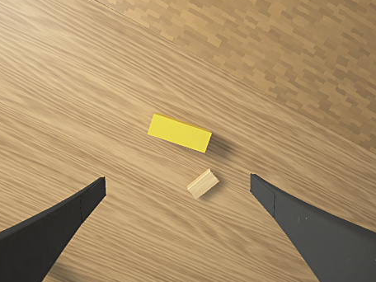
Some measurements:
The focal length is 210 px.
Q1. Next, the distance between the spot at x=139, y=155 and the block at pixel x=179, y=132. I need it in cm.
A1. 11.9 centimeters

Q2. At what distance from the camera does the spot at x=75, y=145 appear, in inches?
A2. 18.6 inches

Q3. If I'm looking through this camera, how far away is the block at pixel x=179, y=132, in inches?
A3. 16.7 inches

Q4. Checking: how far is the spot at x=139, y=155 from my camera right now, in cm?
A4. 48.1 centimeters

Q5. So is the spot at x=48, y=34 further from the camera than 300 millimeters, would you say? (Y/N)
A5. Y

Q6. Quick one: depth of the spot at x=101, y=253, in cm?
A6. 52.2 centimeters

